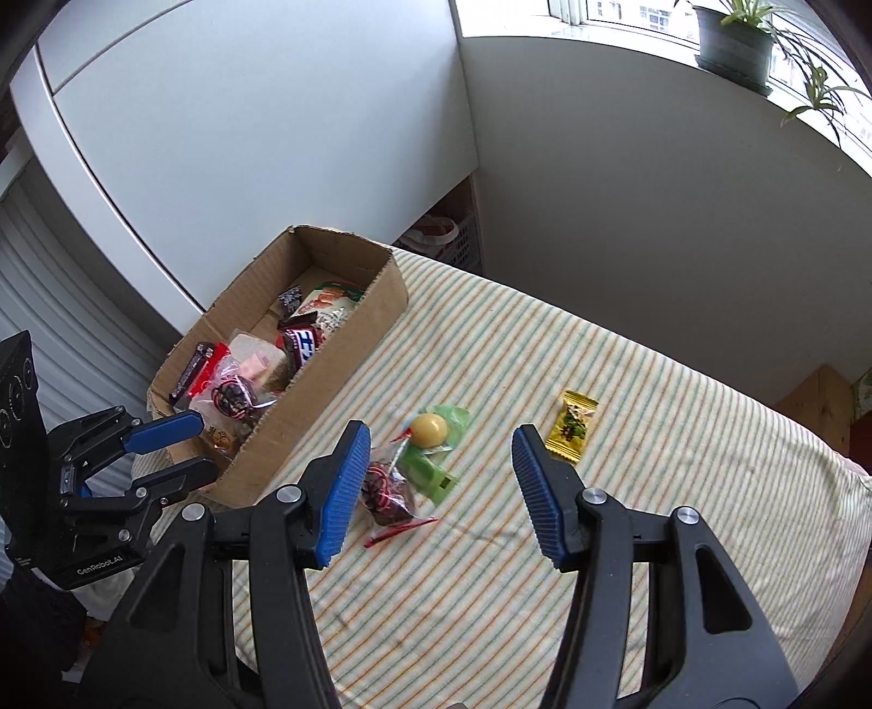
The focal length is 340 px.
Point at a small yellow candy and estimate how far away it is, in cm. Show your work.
Pixel: (428, 427)
Edges: (411, 431), (447, 431)
Span in pixels = 447 - 411 = 36 px
Actual span ~ 2.6 cm
Distance from the camera = focal length * actual span / span in pixels = 340 * 2.6 / 36 = 24.6 cm
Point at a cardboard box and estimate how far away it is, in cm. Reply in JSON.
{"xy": [307, 257], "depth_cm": 37.2}
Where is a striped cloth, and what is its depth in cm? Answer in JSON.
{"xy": [443, 614], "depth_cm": 16.9}
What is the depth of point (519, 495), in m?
0.209
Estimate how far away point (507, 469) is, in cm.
22.1
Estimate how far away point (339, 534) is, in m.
0.076
